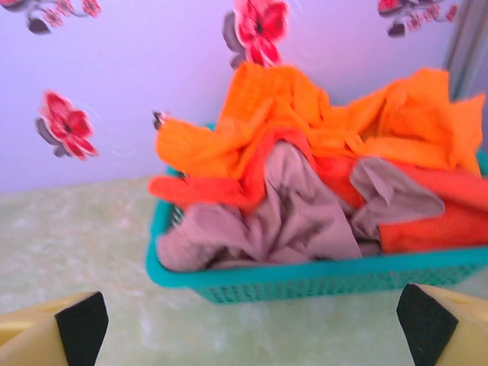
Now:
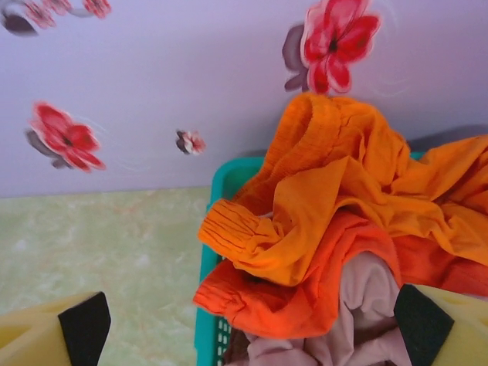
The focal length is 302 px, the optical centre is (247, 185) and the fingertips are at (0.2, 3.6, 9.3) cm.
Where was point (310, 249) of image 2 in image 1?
[238, 144]
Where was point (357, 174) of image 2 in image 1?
[284, 109]
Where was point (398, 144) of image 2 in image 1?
[316, 90]
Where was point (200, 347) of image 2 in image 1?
[154, 230]
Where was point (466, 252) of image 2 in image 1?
[378, 156]
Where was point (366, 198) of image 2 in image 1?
[291, 123]
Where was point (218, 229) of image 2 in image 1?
[167, 135]
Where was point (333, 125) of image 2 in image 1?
[266, 81]
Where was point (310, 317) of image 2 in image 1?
[240, 191]
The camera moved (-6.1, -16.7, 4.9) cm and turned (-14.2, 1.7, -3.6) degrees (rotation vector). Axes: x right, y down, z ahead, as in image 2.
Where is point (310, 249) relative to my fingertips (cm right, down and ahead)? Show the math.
Match in image 1: (238, 144)
Lens distortion: small
With the camera's turn undone = (238, 144) rotated by (14.2, -1.7, 3.6) degrees = (233, 63)
Disparity in y = 63 − 249 = -186 px
Pixels from centre = 63 − 185 = -122 px
Depth = (focal length × move down − pixels from centre × move ahead) ÷ disparity = (302 × (-16.7) − (-122) × 4.9) ÷ (-186) = (-5043.4 − (-597.8)) ÷ (-186) = -4445.6 ÷ (-186) = 23.9 cm
Right of the camera = (x − centre x) × depth ÷ focal length = (310 − 247) × 23.9 ÷ 302 = 5.0 cm
Down from the camera = (y − centre y) × depth ÷ focal length = (249 − 185) × 23.9 ÷ 302 = 5.1 cm
Offset = (right, down, depth) − fingertips = (5.0, 5.1, 23.9) − (0.2, 3.6, 9.3) = (4.8, 1.5, 14.6) cm
Between the fingers? no
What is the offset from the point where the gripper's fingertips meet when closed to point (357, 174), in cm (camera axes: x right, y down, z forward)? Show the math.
Match in image 1: (284, 109)
Lens distortion: small
With the camera's turn undone = (284, 109) rotated by (14.2, -1.7, 3.6) degrees = (286, 25)
Disparity in y = 25 − 174 = -149 px
Pixels from centre = 25 − 185 = -160 px
Depth = (focal length × move down − pixels from centre × move ahead) ÷ disparity = (302 × (-16.7) − (-160) × 4.9) ÷ (-149) = (-5043.4 − (-784)) ÷ (-149) = -4259.4 ÷ (-149) = 28.6 cm
Right of the camera = (x − centre x) × depth ÷ focal length = (357 − 247) × 28.6 ÷ 302 = 10.4 cm
Down from the camera = (y − centre y) × depth ÷ focal length = (174 − 185) × 28.6 ÷ 302 = -1.0 cm
Offset = (right, down, depth) − fingertips = (10.4, -1.0, 28.6) − (0.2, 3.6, 9.3) = (10.2, -4.6, 19.3) cm
Between the fingers? no
